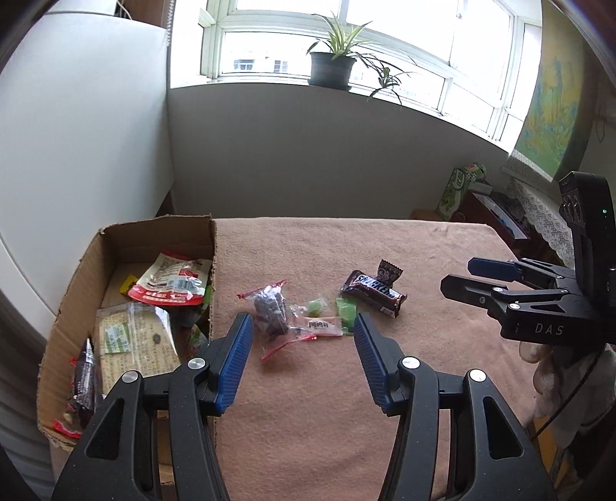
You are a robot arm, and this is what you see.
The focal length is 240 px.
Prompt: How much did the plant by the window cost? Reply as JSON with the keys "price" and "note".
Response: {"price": null, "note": "I can't tell what the plant cost from a photo."}

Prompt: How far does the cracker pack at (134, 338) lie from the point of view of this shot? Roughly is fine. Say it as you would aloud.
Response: fifteen centimetres

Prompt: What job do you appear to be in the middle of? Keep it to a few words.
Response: Sorting packaged snacks

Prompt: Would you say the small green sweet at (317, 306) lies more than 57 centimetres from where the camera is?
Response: no

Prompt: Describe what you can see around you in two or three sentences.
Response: I'm looking over a table covered with a pinkish-brown cloth, with a few wrapped snacks in the middle and an open box of packaged food on the left. Black gripper fingers with blue parts reach in from the bottom, and another black device marked DAS is on the right with a gloved hand near it. Behind the table is a curved wall with windows and a potted plant on the sill.

